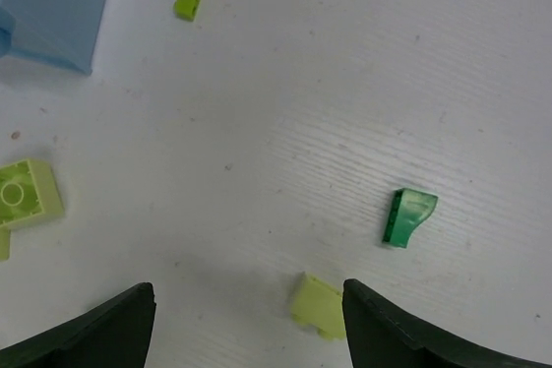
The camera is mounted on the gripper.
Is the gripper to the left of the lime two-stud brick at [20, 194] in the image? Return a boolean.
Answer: false
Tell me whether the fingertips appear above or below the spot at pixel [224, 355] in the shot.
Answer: above
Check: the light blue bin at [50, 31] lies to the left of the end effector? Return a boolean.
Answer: true
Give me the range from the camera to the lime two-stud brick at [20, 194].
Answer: 21.6 centimetres
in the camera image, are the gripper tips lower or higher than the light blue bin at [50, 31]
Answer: lower
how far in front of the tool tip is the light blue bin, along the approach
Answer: 11.4 centimetres
